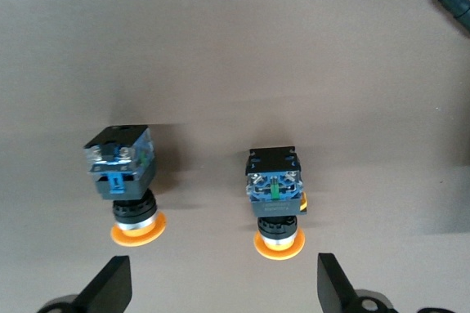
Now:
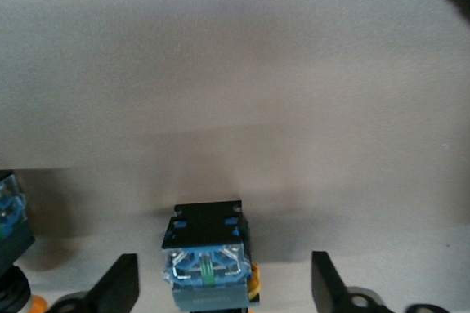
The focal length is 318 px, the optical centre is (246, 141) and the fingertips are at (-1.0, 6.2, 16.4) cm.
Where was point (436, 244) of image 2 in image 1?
[432, 181]
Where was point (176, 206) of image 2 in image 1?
[251, 149]
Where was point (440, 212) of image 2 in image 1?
[435, 156]
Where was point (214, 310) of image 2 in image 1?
[276, 217]
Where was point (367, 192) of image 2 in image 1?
[381, 141]
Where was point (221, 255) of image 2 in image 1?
[284, 178]
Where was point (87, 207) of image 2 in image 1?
[192, 150]
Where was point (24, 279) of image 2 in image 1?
[153, 196]
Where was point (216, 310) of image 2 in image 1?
[277, 217]
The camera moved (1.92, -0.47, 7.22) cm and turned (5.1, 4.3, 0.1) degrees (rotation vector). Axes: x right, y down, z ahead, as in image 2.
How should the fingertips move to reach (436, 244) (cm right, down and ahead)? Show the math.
Same point in image 1: (432, 181)
Lens distortion: small
With the camera's turn undone = (432, 181) rotated by (-5.1, -4.3, -0.1) degrees = (404, 208)
Shift in y = 208 - 244 = -36 px
Pixels from centre = 208 - 141 = 67 px
Depth = (focal length · move down - pixels from centre · move ahead) / shift = (318 · (-0.47) - 67 · 7.22) / (-36) = (-149.46 - 483.74) / (-36) = -633.2 / (-36) = 17.6 cm
Right of the camera = (x - centre x) · depth / focal length = (436 - 246) · 17.6 / 318 = 10.5 cm
Down from the camera = (y - centre y) · depth / focal length = (244 - 141) · 17.6 / 318 = 5.7 cm
Offset = (right, down, depth) - fingertips = (10.5, 5.7, 17.6) - (-1.0, 6.2, 16.4) = (11.5, -0.5, 1.2) cm
Is that point where the fingertips would close? no
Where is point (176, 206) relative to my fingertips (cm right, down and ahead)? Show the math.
Same point in image 1: (251, 149)
Lens distortion: small
With the camera's turn undone = (251, 149) rotated by (-5.1, -4.3, -0.1) degrees = (227, 178)
Shift in x = 227 - 176 = 51 px
Pixels from centre = 227 - 246 = -19 px
Depth = (focal length · move right - pixels from centre · move ahead) / shift = (318 · 1.92 - (-19) · 7.22) / 51 = (610.56 - (-137.18)) / 51 = 747.74 / 51 = 14.7 cm
Right of the camera = (x - centre x) · depth / focal length = (176 - 246) · 14.7 / 318 = -3.2 cm
Down from the camera = (y - centre y) · depth / focal length = (206 - 141) · 14.7 / 318 = 3.0 cm
Offset = (right, down, depth) - fingertips = (-3.2, 3.0, 14.7) - (-1.0, 6.2, 16.4) = (-2.2, -3.2, -1.7) cm
Is that point where the fingertips would close? no
